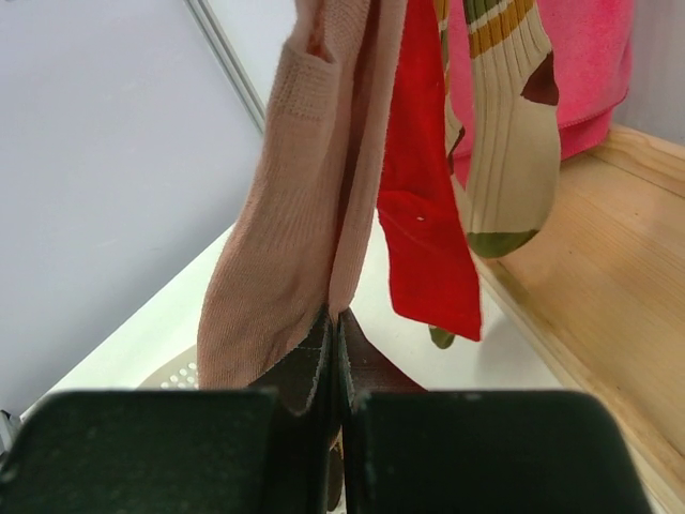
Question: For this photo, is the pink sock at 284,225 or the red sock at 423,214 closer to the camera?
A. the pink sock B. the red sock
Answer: A

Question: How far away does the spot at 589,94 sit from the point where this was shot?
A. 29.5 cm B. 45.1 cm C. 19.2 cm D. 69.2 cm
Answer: B

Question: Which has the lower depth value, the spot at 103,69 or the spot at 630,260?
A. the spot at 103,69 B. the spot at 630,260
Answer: B

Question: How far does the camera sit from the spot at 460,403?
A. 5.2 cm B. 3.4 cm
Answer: B

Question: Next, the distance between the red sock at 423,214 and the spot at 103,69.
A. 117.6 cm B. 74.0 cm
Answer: B

